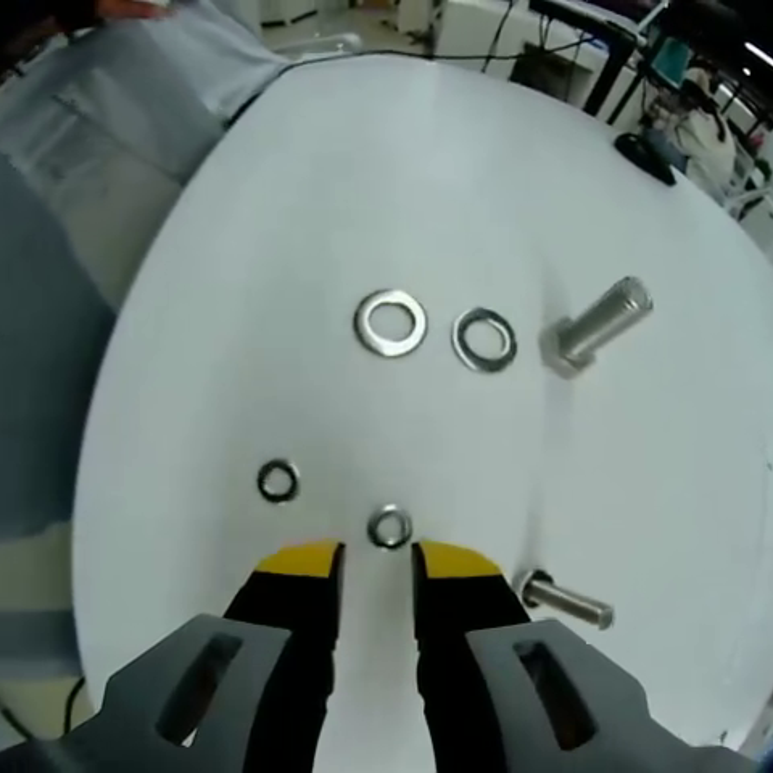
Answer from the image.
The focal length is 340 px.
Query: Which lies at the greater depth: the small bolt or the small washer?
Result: The small washer
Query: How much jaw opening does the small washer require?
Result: About 1.9 cm
